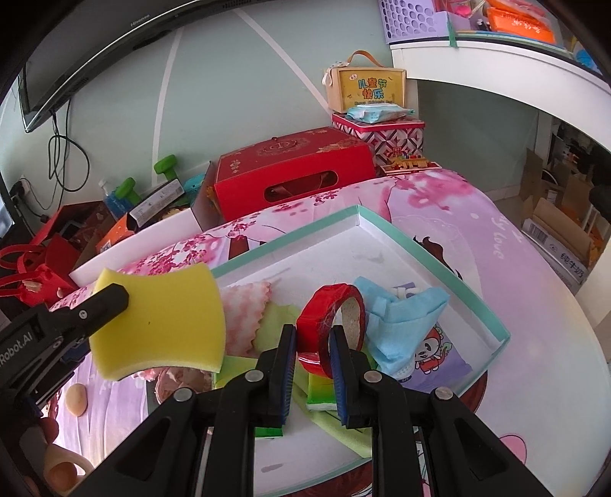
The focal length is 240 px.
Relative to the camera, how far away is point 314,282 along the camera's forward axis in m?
0.25

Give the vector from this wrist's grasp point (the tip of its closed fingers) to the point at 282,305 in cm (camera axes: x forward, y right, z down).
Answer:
(10.5, -2.9, -0.1)

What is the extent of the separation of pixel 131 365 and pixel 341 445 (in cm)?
14.9

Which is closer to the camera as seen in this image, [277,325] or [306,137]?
[277,325]

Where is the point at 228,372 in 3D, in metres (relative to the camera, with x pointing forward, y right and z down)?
(0.137, -0.053, 0.067)

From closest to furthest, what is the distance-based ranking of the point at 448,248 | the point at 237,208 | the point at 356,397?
1. the point at 356,397
2. the point at 448,248
3. the point at 237,208

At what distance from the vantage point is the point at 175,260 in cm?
32.9

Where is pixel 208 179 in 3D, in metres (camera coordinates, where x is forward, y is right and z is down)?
(0.512, -0.249, -0.224)

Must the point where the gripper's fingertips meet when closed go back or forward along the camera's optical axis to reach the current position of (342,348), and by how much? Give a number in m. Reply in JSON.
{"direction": "back", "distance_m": 0.034}

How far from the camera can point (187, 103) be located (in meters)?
0.46

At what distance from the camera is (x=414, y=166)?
0.48 metres

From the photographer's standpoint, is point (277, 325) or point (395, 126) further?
point (395, 126)

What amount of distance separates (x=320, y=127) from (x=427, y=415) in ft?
2.39

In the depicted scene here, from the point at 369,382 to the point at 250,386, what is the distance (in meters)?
0.04

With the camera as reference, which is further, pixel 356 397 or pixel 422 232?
pixel 422 232

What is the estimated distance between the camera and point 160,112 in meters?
0.45

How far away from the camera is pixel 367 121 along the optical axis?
448 millimetres

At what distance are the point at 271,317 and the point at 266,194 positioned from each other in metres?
0.30

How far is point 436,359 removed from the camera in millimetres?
145

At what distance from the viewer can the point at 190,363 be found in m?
0.12

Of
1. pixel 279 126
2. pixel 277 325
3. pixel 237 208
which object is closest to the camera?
pixel 277 325

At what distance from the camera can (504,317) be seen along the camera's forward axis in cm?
16.6

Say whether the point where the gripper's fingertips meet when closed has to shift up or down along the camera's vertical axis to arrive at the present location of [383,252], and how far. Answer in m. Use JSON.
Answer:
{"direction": "up", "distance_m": 0.057}

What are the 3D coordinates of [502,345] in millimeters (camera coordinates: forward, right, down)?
(129, 149, 58)

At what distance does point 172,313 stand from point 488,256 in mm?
314

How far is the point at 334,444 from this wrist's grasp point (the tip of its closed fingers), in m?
0.09

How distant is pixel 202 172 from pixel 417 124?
0.61 meters
